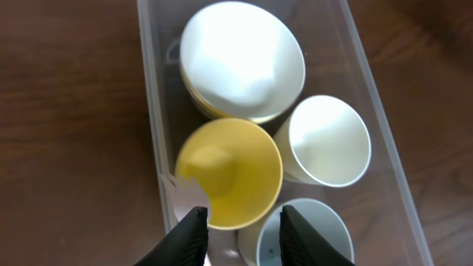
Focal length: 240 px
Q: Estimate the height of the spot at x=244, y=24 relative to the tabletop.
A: roughly 0.054 metres
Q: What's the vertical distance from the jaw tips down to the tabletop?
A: roughly 0.155 metres
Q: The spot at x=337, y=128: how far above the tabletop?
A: roughly 0.066 metres
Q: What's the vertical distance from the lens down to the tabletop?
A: roughly 0.252 metres
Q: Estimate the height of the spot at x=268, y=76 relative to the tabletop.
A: roughly 0.025 metres
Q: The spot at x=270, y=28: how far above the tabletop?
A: roughly 0.059 metres
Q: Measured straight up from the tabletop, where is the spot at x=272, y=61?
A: roughly 0.036 metres
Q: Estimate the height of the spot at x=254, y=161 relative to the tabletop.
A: roughly 0.068 metres
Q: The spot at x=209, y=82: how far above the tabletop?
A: roughly 0.016 metres
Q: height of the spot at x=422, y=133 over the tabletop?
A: roughly 0.000 metres
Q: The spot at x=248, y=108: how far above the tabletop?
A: roughly 0.016 metres
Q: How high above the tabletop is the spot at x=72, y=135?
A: roughly 0.000 metres
